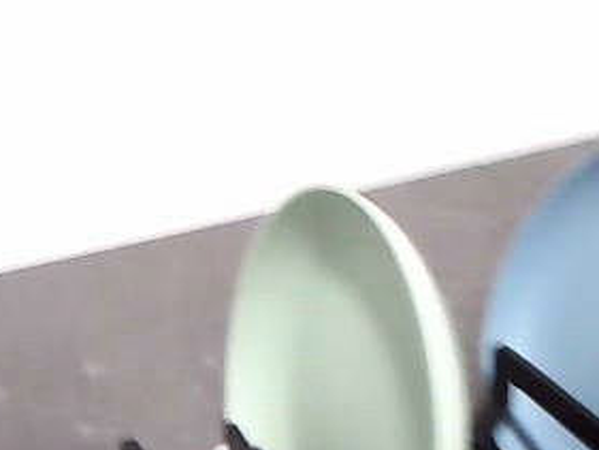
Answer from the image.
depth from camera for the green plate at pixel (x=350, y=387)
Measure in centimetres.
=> 43.5 cm.
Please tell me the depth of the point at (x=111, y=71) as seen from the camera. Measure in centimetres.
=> 79.0 cm.
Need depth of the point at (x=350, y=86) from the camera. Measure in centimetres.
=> 87.5 cm.
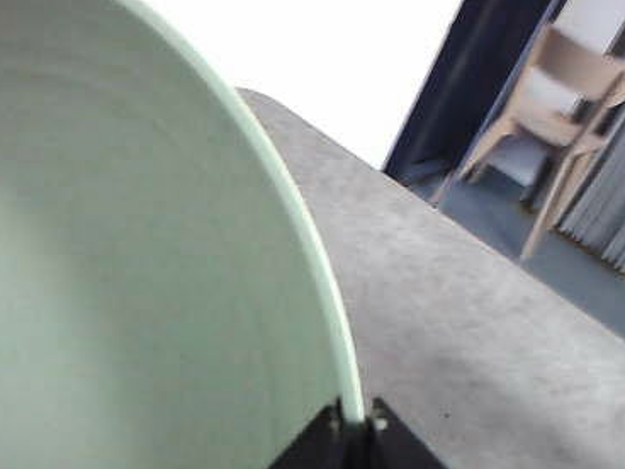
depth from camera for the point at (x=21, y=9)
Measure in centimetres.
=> 16.3 cm.
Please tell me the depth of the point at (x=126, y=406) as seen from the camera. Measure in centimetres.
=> 18.1 cm.
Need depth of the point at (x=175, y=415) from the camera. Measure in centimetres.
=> 17.6 cm.
